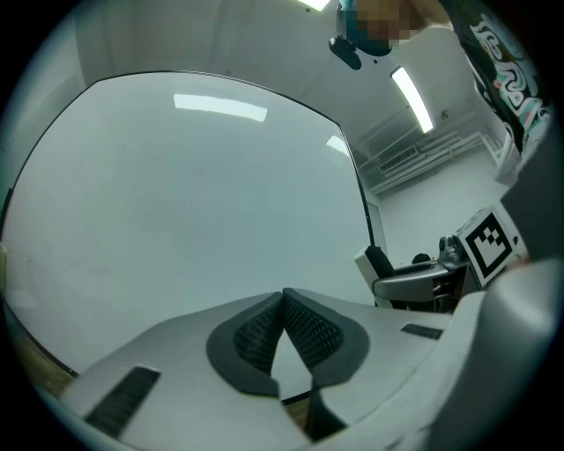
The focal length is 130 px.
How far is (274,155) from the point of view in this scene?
0.269m

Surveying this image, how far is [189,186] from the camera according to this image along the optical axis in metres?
0.179

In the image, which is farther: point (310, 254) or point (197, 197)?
point (310, 254)

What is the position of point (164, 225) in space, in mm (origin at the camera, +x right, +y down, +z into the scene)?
(-165, 2, 150)

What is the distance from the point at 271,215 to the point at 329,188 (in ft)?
0.580

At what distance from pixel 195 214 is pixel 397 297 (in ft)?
0.931

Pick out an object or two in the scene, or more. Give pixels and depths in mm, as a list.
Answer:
- board (177, 203): 165 mm

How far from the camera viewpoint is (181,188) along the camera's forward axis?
0.172 m

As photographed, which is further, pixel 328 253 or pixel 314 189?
pixel 314 189

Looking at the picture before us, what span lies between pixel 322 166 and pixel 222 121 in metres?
0.267

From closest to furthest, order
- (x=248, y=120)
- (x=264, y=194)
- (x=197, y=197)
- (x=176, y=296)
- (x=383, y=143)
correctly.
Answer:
(x=176, y=296) → (x=197, y=197) → (x=264, y=194) → (x=248, y=120) → (x=383, y=143)

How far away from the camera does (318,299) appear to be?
0.275 ft

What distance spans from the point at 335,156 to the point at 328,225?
0.839ft

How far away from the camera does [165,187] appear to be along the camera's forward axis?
0.161 meters

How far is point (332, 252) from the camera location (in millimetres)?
262

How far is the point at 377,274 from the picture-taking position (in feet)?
0.479

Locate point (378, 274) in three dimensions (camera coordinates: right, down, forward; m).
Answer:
(0.125, 0.065, 0.146)

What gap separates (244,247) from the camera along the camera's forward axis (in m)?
0.191
